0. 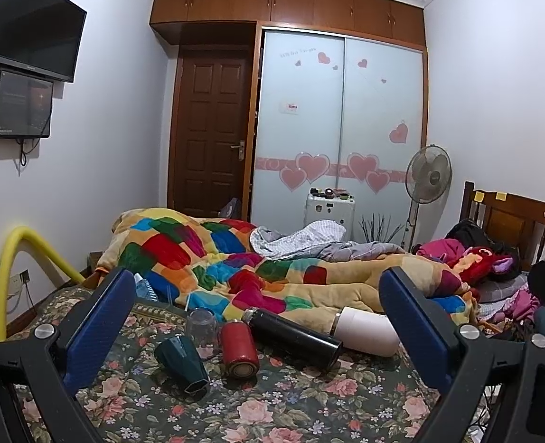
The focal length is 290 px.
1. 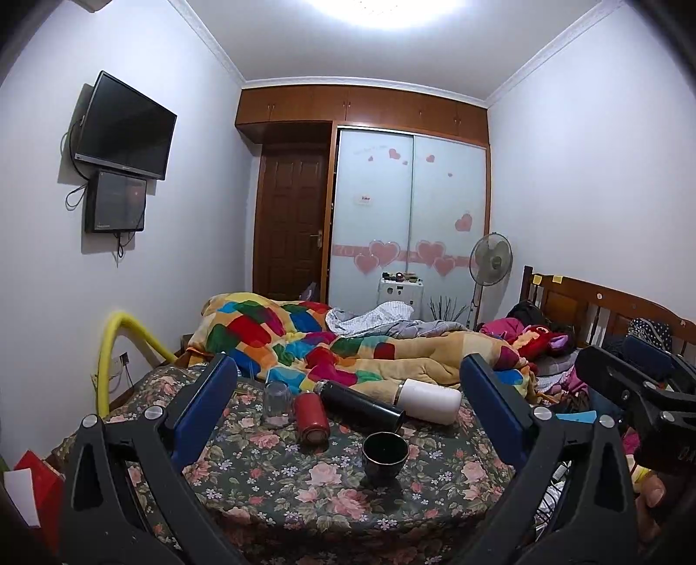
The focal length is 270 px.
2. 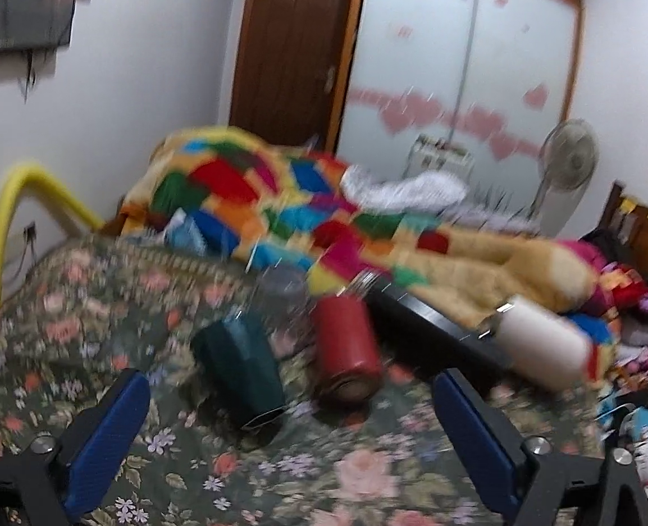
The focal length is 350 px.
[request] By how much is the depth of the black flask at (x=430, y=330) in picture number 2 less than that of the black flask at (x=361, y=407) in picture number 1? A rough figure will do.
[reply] 0.15 metres
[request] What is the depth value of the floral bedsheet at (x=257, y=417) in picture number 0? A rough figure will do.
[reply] 0.38 metres
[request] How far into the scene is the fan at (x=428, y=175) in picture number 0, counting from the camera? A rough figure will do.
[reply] 1.83 metres
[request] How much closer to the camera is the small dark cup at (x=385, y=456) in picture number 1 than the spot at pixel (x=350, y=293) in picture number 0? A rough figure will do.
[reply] 0.52 metres
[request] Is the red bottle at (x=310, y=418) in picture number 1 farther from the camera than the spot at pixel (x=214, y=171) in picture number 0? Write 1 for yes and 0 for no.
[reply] 0
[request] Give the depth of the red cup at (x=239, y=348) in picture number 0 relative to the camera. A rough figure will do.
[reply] 0.47 metres
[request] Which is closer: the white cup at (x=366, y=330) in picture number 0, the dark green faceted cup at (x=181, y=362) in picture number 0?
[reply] The dark green faceted cup
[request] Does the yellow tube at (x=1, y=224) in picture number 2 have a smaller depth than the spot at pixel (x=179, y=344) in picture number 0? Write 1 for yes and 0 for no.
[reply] 0
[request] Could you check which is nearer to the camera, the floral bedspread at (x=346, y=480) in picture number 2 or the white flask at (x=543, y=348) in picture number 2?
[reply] The floral bedspread
